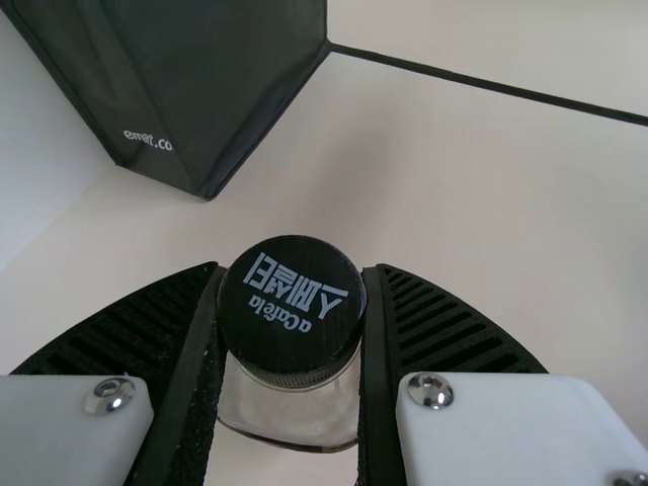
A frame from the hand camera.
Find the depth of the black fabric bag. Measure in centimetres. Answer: 32.8 centimetres
